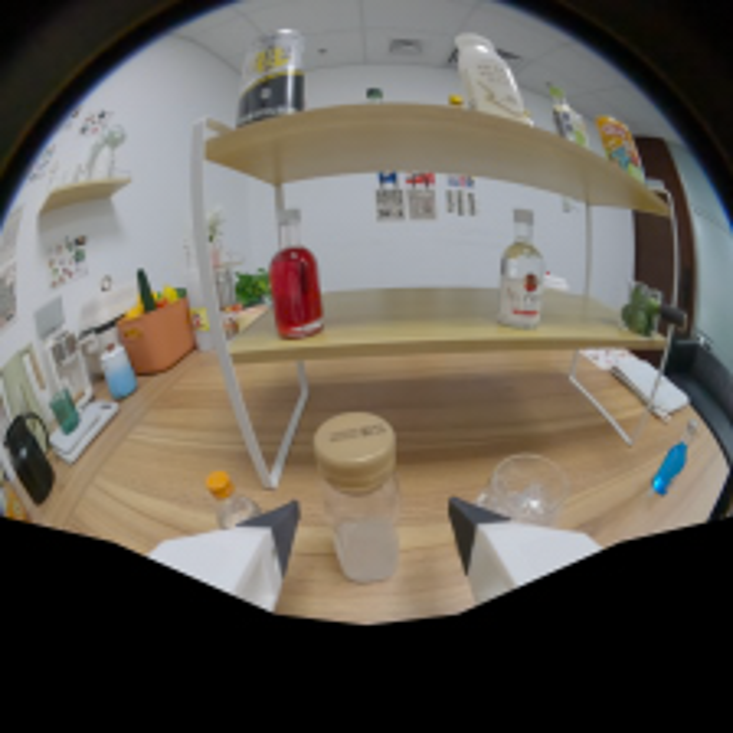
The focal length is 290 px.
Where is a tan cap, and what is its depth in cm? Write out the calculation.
Position in the image: (355, 453)
Edge pixels: (315, 453), (394, 453)
Apparent size = 394 - 315 = 79 px
True size: about 3.5 cm
Distance = focal length * true size / apparent size = 290 * 3.5 / 79 = 12.8 cm
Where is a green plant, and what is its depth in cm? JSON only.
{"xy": [250, 289], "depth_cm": 129.7}
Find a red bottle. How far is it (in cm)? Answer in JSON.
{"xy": [292, 269], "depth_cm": 19.4}
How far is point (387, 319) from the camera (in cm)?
24.8
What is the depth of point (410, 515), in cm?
24.0
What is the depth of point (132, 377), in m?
0.480
